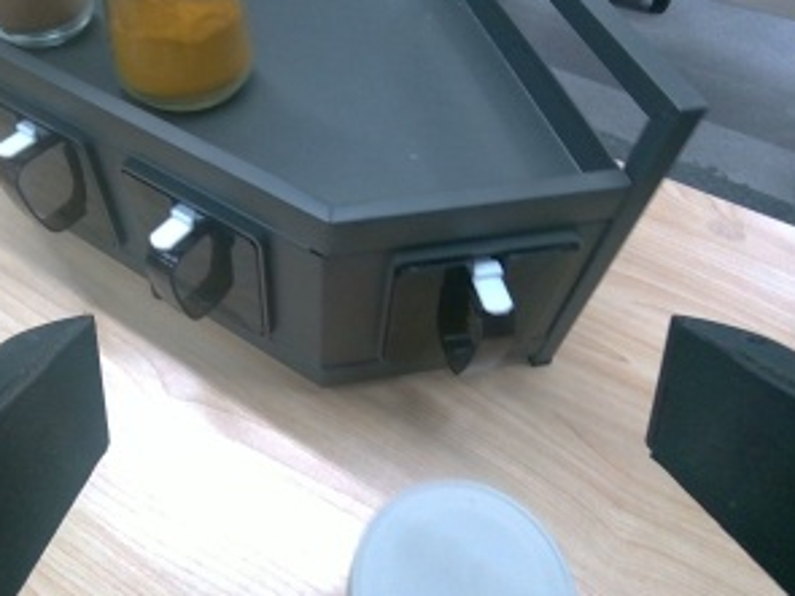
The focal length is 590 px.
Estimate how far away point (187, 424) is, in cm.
30.1
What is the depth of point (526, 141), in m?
0.262
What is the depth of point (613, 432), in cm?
30.5
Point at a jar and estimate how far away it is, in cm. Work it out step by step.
Location: (176, 20)
Edge pixels: (111, 41), (249, 41)
Span in the image = 249 - 111 = 138 px
Real span ~ 5.8 cm
Distance from the camera = focal length * real span / span in the image = 590 * 5.8 / 138 = 24.8 cm
